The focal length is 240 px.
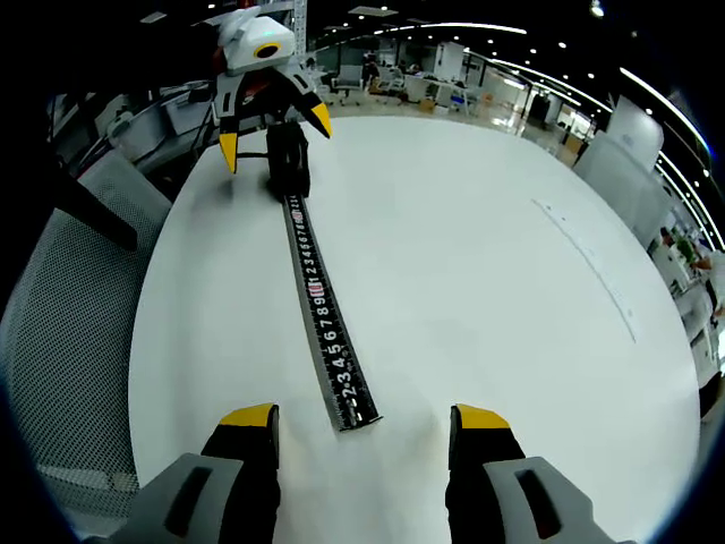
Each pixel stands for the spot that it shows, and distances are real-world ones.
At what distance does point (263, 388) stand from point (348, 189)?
22.6 centimetres

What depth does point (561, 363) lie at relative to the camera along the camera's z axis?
156mm

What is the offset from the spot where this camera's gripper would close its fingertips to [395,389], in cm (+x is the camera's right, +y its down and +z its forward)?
(1.6, 0.4, 2.2)

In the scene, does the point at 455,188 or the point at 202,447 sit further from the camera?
the point at 455,188

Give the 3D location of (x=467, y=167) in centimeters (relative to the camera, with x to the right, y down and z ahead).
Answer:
(16.6, -19.8, 33.1)

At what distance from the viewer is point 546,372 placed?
0.499ft

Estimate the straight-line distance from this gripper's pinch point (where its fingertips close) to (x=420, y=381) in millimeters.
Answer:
41

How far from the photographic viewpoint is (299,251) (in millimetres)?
201

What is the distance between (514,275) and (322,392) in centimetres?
20.5

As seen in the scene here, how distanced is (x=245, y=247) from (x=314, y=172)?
14.8 cm

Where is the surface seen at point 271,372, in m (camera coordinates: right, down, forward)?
(-0.064, 0.057, 0.148)

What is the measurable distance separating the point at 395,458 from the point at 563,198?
515mm

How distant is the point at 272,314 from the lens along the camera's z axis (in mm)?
172

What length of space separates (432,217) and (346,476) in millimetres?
248

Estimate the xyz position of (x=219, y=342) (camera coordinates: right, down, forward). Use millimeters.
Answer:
(-111, 41, 155)

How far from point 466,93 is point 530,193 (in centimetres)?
457.7

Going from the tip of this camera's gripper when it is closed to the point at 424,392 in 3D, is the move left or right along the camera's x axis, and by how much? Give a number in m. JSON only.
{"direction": "right", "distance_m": 0.035}

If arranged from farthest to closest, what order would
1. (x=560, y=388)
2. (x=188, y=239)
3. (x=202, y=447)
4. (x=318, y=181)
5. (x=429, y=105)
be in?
(x=429, y=105)
(x=318, y=181)
(x=188, y=239)
(x=560, y=388)
(x=202, y=447)

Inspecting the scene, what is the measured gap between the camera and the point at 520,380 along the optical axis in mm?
150

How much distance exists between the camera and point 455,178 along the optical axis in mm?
303

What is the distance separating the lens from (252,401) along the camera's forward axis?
135mm

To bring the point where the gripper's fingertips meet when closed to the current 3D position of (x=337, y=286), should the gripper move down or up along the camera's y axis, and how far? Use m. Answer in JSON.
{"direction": "up", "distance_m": 0.064}

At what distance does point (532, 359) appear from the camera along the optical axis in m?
0.159

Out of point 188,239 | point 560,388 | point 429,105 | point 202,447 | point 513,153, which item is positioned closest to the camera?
point 202,447

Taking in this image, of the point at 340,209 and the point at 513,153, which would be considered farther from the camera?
the point at 513,153

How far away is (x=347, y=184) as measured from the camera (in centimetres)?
27.3

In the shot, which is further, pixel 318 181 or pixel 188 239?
pixel 318 181
